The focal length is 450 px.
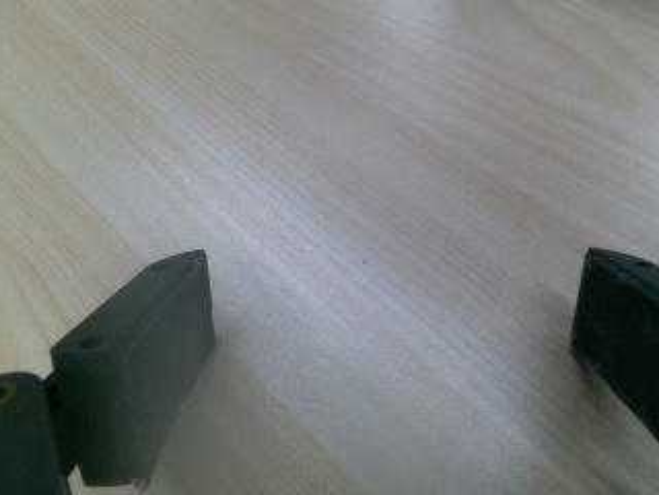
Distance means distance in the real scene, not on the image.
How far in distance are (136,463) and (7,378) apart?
0.067 ft

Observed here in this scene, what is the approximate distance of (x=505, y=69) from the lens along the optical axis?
141 mm

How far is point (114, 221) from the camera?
0.396 feet

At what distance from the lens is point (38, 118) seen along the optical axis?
140mm

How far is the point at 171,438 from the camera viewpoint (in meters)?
0.095

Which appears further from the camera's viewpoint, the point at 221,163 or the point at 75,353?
the point at 221,163

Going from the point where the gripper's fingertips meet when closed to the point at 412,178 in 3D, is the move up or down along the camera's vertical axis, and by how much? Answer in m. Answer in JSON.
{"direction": "up", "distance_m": 0.025}

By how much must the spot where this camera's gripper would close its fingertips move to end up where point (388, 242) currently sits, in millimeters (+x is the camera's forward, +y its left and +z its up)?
(1, 0, 8)

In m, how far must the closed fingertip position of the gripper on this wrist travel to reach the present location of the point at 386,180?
0.027

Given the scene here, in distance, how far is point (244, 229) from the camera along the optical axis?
0.385 ft

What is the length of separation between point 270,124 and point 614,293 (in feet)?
0.327

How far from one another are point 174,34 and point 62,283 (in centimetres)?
9.4

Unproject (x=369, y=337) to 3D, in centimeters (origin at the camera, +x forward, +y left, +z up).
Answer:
(10.2, -0.9, -2.0)

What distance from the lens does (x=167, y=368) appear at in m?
0.073

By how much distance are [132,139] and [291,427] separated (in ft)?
0.309

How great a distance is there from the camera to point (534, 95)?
0.441 feet

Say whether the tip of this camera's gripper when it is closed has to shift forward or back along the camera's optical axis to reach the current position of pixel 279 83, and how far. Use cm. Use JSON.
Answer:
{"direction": "forward", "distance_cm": 3.1}

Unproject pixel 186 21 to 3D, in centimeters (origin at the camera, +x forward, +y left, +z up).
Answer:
(15.9, 5.0, 7.9)

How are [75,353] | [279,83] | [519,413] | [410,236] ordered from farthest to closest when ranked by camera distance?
[279,83] → [410,236] → [519,413] → [75,353]

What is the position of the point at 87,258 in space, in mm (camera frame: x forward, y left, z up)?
(116, 61, -3)

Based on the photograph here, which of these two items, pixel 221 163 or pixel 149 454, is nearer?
pixel 149 454

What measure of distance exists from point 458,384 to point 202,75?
120mm

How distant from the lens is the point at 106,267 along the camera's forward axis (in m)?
0.114

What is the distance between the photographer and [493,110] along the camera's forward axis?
0.133 meters

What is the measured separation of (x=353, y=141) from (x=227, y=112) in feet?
0.131

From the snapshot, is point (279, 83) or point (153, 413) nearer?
point (153, 413)

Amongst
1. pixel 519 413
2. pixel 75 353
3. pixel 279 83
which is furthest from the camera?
pixel 279 83
